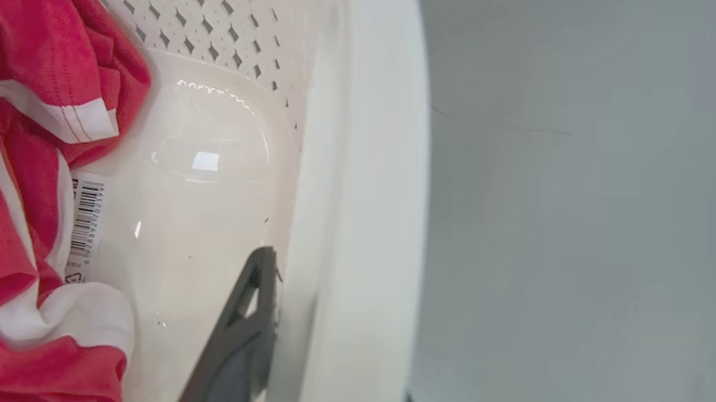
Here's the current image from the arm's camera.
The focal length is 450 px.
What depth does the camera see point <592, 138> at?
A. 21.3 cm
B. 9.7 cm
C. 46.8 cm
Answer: A
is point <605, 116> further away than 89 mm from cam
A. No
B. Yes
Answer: B
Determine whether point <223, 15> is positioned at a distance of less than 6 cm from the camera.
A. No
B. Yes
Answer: A
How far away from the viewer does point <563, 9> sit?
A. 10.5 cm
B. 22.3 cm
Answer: B
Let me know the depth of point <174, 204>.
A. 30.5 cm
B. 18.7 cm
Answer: B
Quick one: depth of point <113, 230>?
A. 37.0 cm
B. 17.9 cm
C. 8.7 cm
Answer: B
